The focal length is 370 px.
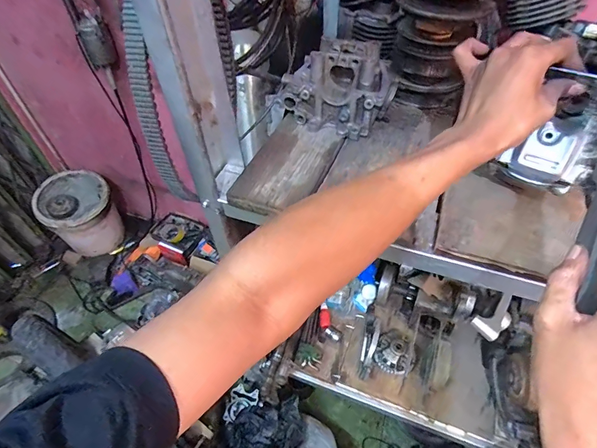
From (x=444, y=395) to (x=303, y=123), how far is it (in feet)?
2.283

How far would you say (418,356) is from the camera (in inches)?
34.53

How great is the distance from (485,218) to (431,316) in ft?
1.495

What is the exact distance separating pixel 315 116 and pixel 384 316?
0.616 m

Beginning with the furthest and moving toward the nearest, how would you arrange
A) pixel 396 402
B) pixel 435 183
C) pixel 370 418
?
pixel 370 418
pixel 396 402
pixel 435 183

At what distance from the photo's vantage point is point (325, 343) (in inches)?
36.92

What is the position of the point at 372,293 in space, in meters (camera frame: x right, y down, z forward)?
(0.191, 0.179, 0.945)

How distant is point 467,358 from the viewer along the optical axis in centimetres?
83.1

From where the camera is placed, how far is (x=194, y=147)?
43.2cm

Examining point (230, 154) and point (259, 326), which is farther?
point (230, 154)

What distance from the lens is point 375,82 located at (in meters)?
0.563

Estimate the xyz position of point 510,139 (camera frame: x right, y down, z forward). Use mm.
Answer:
(196, -78, 337)

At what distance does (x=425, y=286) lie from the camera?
2.637 ft

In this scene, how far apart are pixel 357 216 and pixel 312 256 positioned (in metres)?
0.051

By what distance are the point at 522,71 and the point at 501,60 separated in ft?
0.070

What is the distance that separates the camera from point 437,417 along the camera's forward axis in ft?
2.724

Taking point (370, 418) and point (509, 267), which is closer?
point (509, 267)

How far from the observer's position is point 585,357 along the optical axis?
23.0cm

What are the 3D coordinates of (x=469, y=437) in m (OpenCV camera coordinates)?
(0.376, 0.471, 0.806)

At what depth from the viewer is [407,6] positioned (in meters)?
0.540

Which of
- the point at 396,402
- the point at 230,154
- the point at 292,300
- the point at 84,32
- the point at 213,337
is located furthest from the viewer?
the point at 84,32

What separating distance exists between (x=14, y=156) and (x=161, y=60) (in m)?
1.608

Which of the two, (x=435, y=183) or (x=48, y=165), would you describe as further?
(x=48, y=165)
